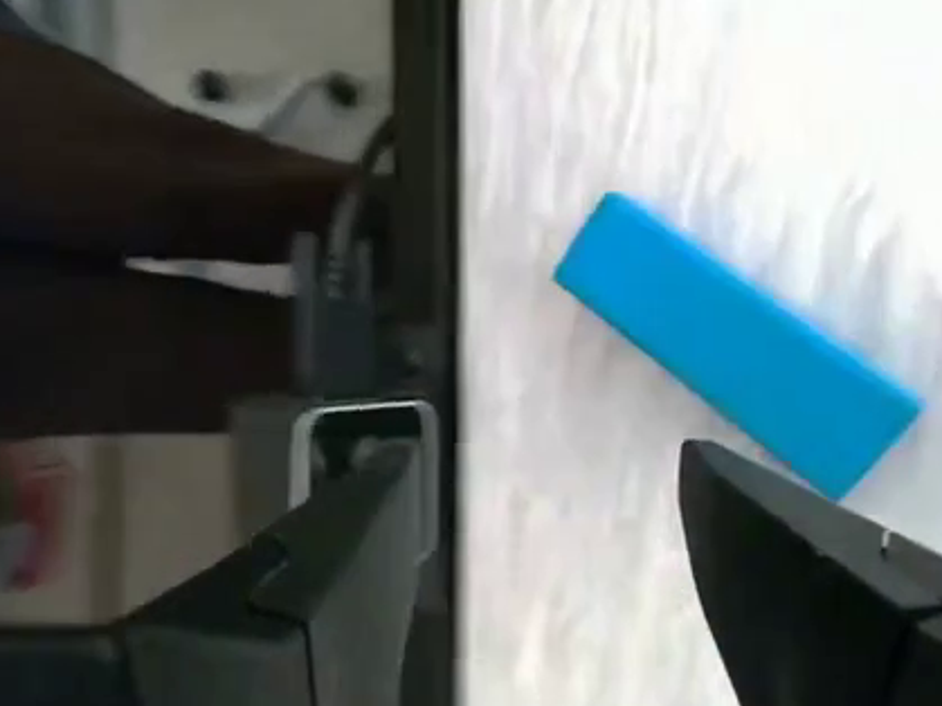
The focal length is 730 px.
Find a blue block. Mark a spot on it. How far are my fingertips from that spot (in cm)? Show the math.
Where the fingertips would meet: pixel (554, 470), depth ≈ 10.9 cm
Blue block: pixel (734, 374), depth ≈ 14.6 cm
Ahead = object depth - fingertip depth = 14.6 - 10.9 = 3.7 cm
Right of the fingertips ≈ 4.0 cm
Down from the fingertips ≈ -1.3 cm
Distance = √(ahead² + right² + down²) = √(3.7² + 4.0² + (-1.3)²) = 5.6 cm
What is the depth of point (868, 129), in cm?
14.4
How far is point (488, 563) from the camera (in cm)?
20.1
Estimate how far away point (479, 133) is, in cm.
19.9
